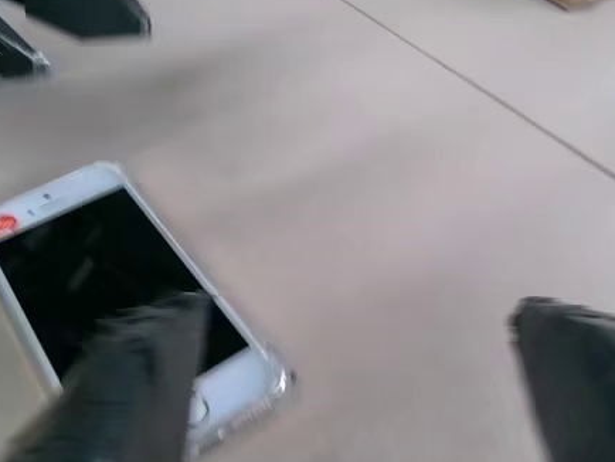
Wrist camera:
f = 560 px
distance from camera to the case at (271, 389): 6.0in
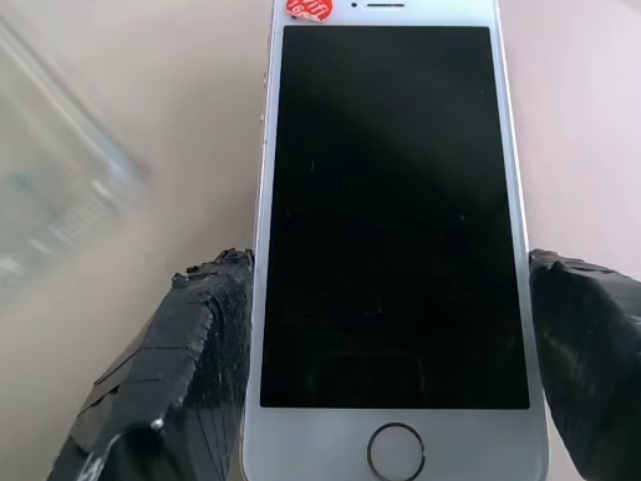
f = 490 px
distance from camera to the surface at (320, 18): 4.5in
